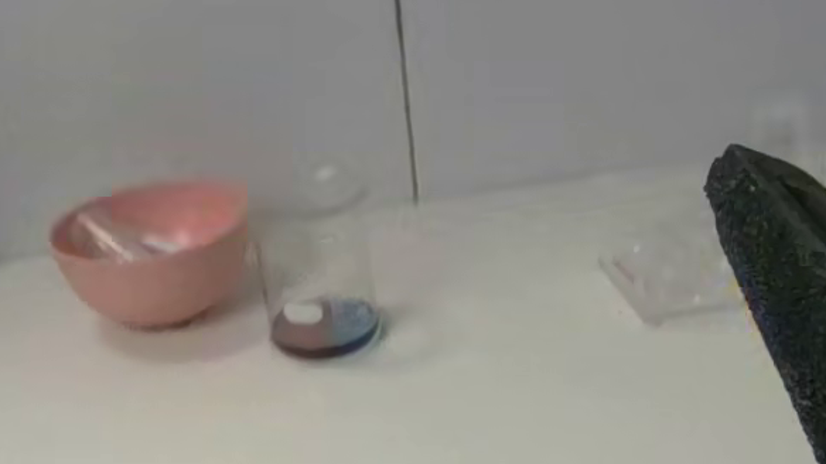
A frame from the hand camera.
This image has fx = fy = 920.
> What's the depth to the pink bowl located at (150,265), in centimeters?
About 60 centimeters from the camera.
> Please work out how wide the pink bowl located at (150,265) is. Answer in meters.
I'd estimate 0.13 meters.
